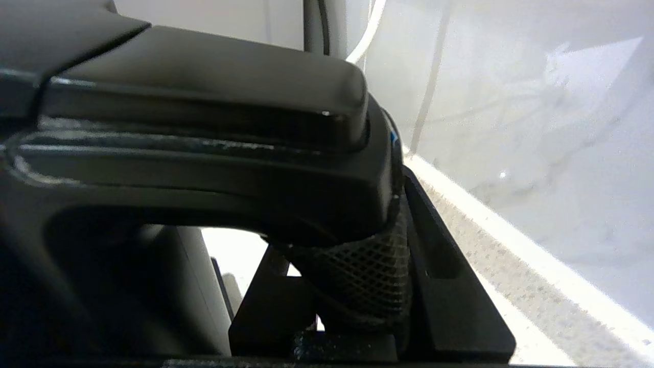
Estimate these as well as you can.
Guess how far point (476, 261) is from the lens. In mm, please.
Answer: Approximately 267mm.
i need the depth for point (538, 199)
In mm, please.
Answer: Approximately 226mm.
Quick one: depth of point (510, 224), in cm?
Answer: Approximately 25.2cm.
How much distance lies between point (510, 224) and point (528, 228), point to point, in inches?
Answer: Approximately 0.6in.
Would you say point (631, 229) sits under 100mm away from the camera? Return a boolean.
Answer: False
